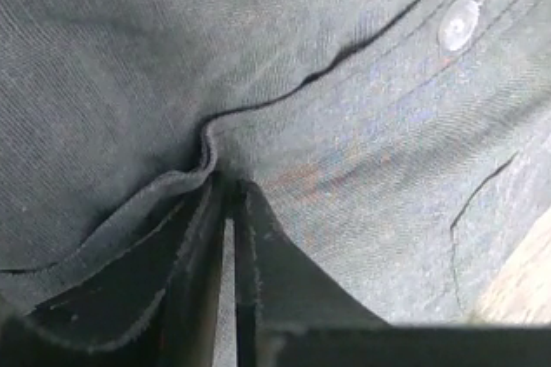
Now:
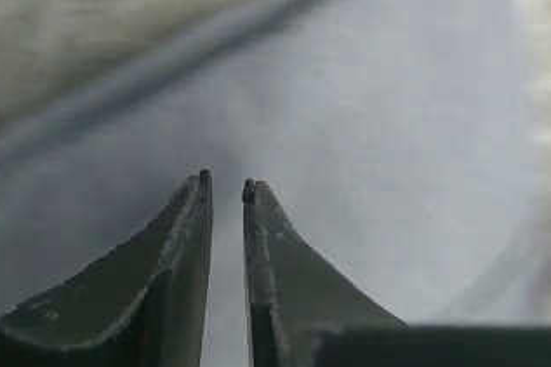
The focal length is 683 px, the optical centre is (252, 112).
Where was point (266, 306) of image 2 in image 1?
on the gripper
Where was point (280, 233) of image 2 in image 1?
on the gripper
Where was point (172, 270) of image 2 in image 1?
on the gripper
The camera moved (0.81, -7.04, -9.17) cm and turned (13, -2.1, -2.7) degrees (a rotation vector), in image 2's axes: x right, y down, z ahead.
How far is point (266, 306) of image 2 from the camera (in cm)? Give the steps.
Match in image 1: it moves with the camera, so can't triangulate
Depth by eye: about 8.0 cm
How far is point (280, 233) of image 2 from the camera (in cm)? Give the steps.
Match in image 1: it moves with the camera, so can't triangulate
Depth by eye: about 10.8 cm
